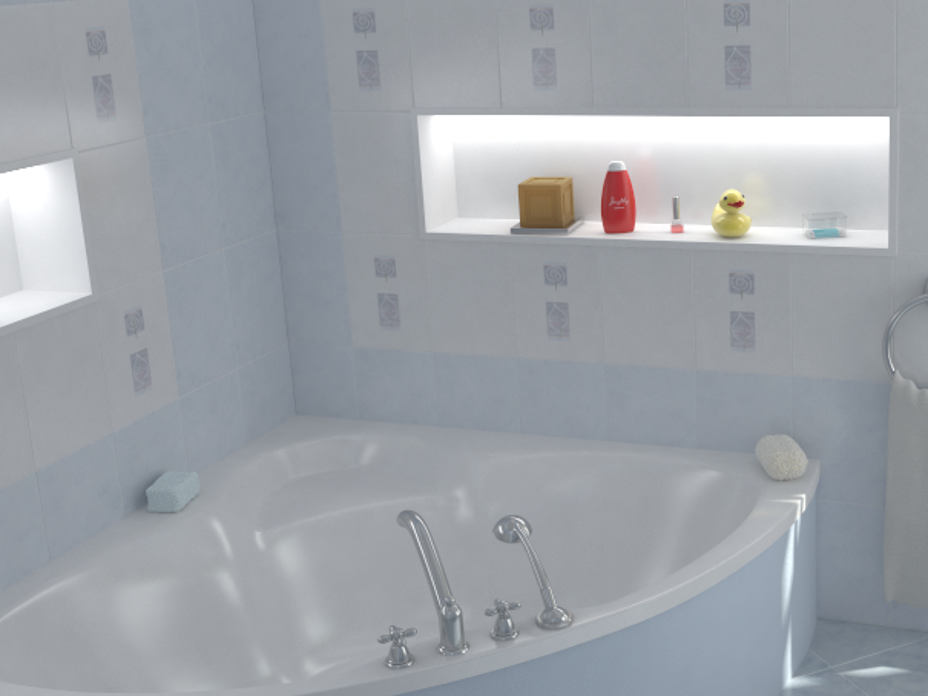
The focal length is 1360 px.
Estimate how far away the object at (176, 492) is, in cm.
335.4
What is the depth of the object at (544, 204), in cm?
365.2
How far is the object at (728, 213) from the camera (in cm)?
347.7
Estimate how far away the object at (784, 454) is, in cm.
340.2
